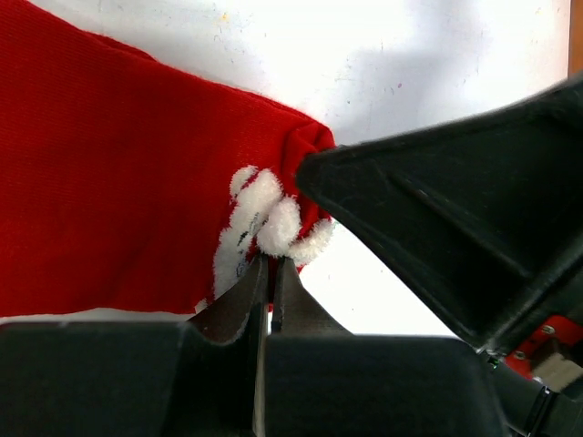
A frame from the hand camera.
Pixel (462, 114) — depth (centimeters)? 24.0 cm
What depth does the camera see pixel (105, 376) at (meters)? 0.031 m
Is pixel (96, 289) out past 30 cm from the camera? no
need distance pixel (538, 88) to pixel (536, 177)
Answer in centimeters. 30.5 cm
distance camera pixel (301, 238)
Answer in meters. 0.144 m
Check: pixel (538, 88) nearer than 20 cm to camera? no
